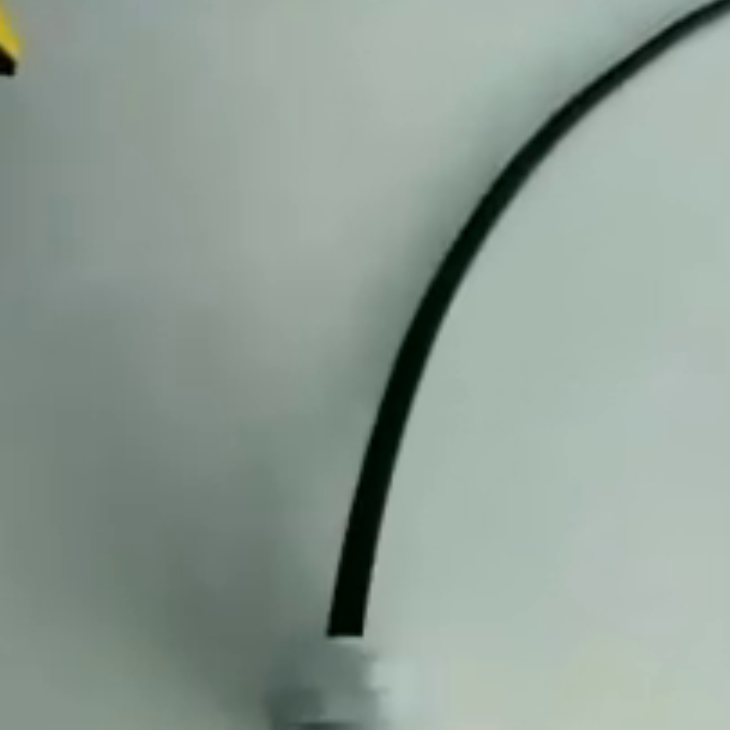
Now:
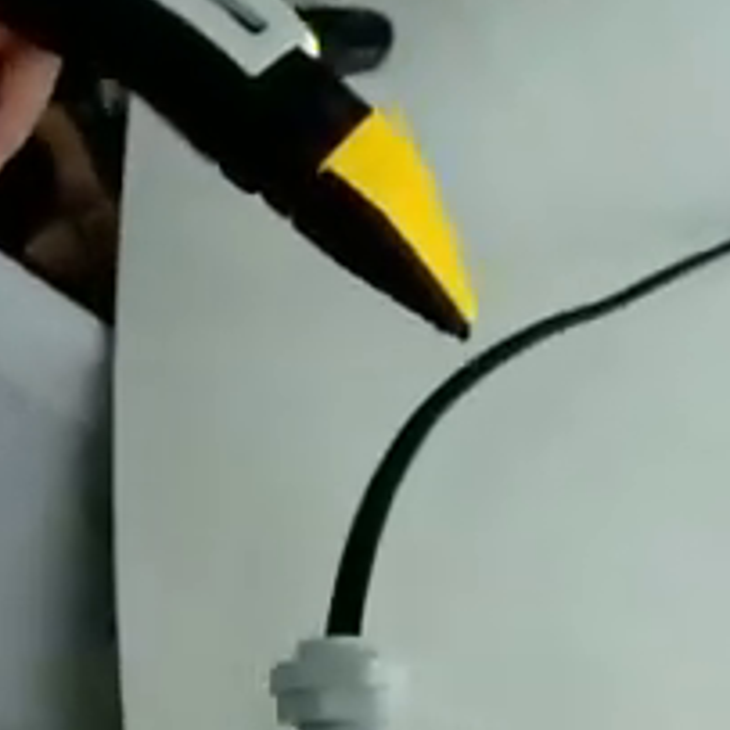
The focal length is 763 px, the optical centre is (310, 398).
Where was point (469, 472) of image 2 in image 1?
[291, 358]
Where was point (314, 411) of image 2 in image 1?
[77, 283]
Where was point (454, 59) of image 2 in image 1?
out of view
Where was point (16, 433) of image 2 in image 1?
out of view
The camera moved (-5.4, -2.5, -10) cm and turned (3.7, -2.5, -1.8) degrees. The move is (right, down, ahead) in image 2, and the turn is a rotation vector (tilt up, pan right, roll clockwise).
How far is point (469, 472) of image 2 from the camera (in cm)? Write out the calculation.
In image 1: (291, 358)
Lens distortion: small
With the camera's turn undone = (291, 358) rotated by (-3.7, 2.5, 1.8) degrees = (325, 407)
Shift in x = 325 - 469 = -144 px
Pixels from centre = 325 - 310 = 15 px
Depth = (focal length · move right - pixels from centre · move ahead) / shift = (763 · (-5.4) - 15 · (-10)) / (-144) = (-4120.2 - (-150)) / (-144) = -3970.2 / (-144) = 27.6 cm
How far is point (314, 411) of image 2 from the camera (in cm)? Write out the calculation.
In image 1: (77, 283)
Lens distortion: too large to triangulate
Depth ≈ 29.9 cm
